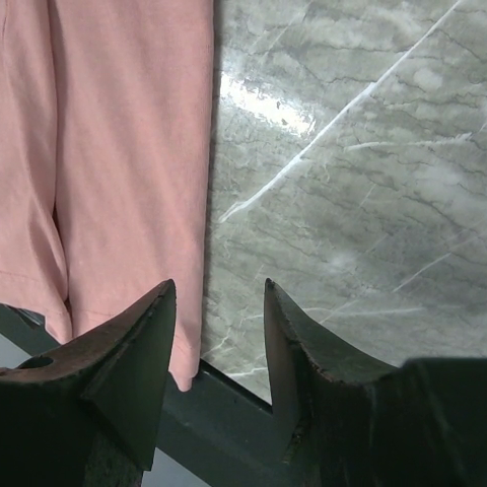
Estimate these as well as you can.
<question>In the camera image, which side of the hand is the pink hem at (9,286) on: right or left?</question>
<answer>left</answer>
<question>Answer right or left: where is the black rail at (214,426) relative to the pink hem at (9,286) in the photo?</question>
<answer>right</answer>
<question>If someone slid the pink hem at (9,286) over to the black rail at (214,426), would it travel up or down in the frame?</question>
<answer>down</answer>
